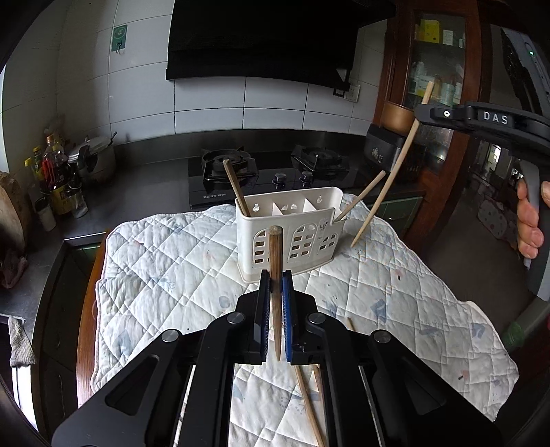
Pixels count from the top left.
How far is it from the dark chopstick at <275, 254> over to the spot at <421, 186>? Answer: About 119.8 centimetres.
How far does the camera sit from the spot at <172, 62>? Answer: About 60.1 centimetres.
is the spot at <421, 186> nearer to camera compared to the quilt at <172, 261>
Reply YES or NO. Answer: NO.
I want to know how far the spot at <286, 186> is from the camera. Answer: About 75.1 centimetres.
I want to know how far the dark chopstick at <275, 254> is from the camera. Answer: About 11.6 centimetres.
Figure out whether the spot at <423, 78> or the caddy at <289, 234> is nearer the camera. Answer: The caddy at <289, 234>.
When you look at this photo, can you tell me which of the two, the spot at <411, 265> or the spot at <269, 214>, is positioned farther away from the camera that took it? Answer: The spot at <411, 265>.
